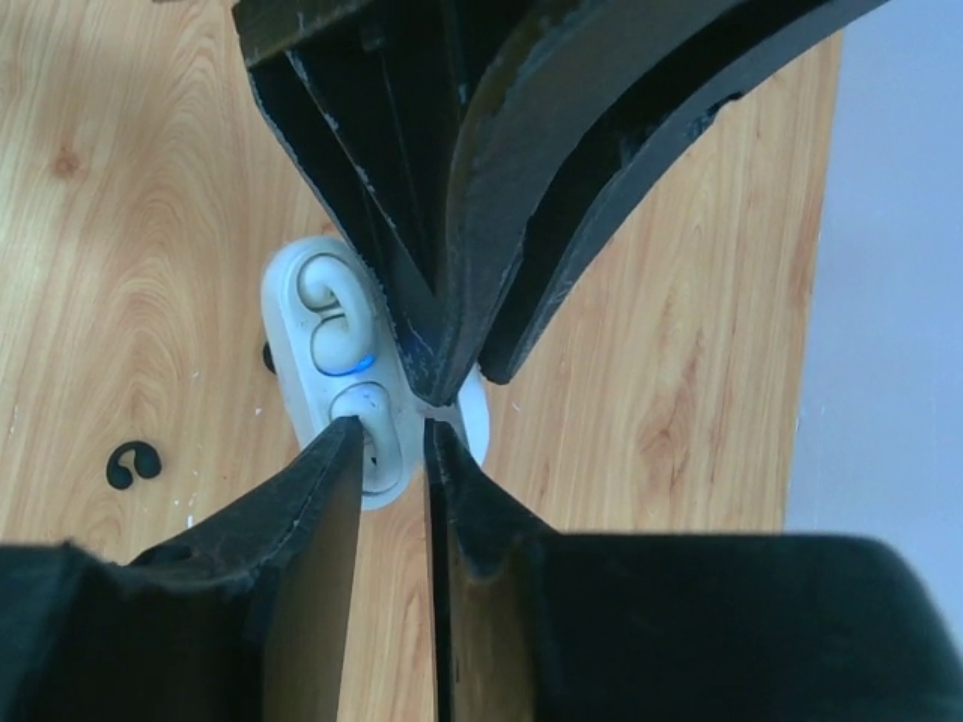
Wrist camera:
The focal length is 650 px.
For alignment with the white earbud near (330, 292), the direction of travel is left.
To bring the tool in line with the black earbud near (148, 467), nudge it left.
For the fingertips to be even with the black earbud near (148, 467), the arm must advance 0.09 metres.
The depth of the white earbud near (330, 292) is 0.14 metres.
